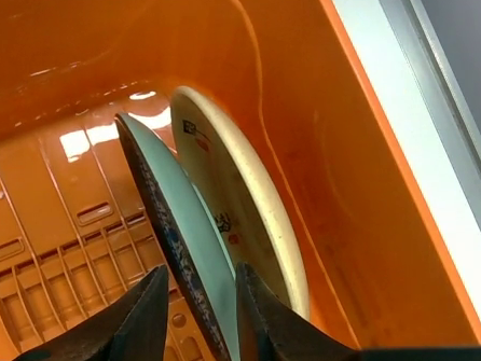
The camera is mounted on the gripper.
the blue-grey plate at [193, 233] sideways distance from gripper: left by 0.3 cm
